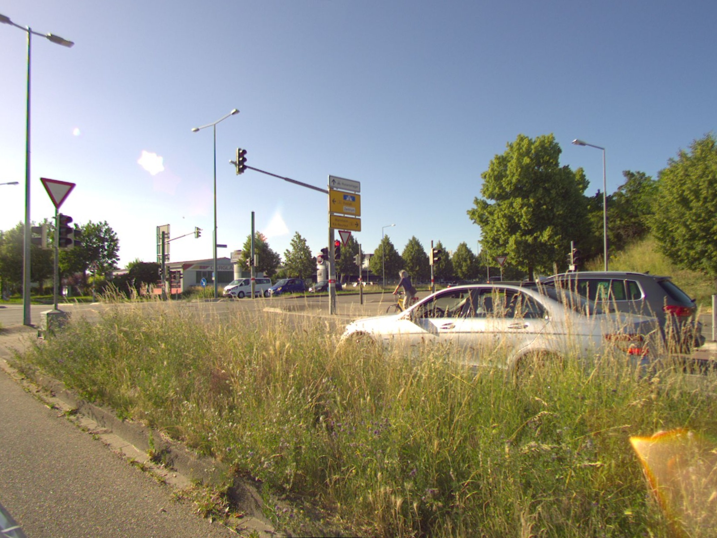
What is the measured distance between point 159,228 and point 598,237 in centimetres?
3621

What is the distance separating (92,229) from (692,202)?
66.2 metres

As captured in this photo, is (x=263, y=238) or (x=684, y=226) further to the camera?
(x=263, y=238)

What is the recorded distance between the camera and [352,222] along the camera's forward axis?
20131 mm

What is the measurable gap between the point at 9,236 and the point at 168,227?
2786 cm

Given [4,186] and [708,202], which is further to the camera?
[4,186]

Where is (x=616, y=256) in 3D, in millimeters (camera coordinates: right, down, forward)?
(17406, -805, 31505)

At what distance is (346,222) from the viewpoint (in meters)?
19.9

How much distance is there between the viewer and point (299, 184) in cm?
1819

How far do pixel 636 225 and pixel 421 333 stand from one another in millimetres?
30965

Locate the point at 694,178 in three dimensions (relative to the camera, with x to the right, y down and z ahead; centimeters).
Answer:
(1408, -370, 1983)

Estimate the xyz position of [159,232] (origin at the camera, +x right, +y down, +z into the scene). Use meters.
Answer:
(-18.59, -3.38, 40.64)

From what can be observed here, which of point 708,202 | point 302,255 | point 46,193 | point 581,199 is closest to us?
point 46,193

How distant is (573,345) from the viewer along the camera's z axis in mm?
5108

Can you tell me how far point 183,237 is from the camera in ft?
123

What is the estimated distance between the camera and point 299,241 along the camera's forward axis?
67623 mm

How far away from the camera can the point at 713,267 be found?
19.3m

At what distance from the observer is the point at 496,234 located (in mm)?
35416

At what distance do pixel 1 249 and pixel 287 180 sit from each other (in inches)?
2103

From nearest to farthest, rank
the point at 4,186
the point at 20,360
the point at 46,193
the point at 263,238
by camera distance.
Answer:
the point at 20,360, the point at 46,193, the point at 4,186, the point at 263,238

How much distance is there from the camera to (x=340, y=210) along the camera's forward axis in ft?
64.4

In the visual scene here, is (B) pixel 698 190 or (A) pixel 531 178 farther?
(A) pixel 531 178

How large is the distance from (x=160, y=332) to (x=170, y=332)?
285mm
